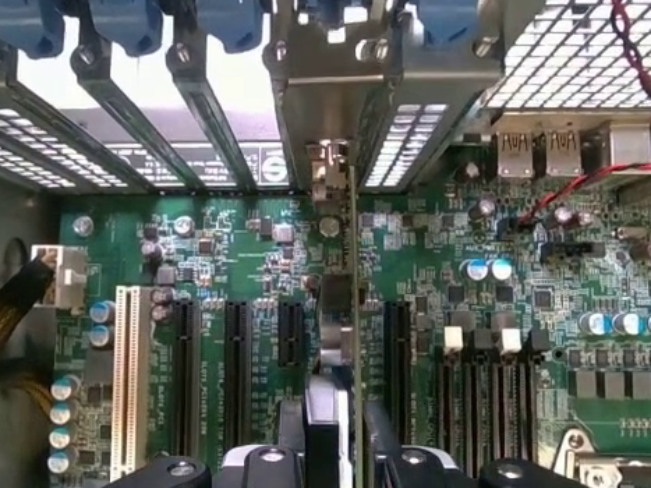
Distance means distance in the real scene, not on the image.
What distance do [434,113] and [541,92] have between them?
6.0 cm

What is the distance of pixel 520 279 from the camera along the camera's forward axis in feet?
0.717

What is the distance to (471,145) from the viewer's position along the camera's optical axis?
0.706ft

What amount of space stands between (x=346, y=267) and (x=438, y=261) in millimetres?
36

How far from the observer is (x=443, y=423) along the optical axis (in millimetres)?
209

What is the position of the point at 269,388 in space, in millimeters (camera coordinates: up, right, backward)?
(-56, -22, -211)

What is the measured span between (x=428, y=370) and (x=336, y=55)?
0.450ft

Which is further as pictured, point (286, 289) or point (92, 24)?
point (286, 289)

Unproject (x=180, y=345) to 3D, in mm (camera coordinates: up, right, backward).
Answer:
(-39, -56, -206)

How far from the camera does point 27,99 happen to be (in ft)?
0.397

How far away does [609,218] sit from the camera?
8.75 inches

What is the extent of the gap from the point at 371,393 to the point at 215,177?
3.98 inches

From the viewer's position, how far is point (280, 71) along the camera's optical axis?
0.376ft

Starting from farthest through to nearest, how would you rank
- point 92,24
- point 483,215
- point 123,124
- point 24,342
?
point 483,215, point 24,342, point 123,124, point 92,24

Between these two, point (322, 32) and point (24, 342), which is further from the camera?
point (24, 342)

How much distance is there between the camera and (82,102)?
4.98 inches

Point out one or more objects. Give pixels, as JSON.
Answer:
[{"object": "gpu", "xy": [332, 339]}]

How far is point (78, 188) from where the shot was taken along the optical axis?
0.682ft
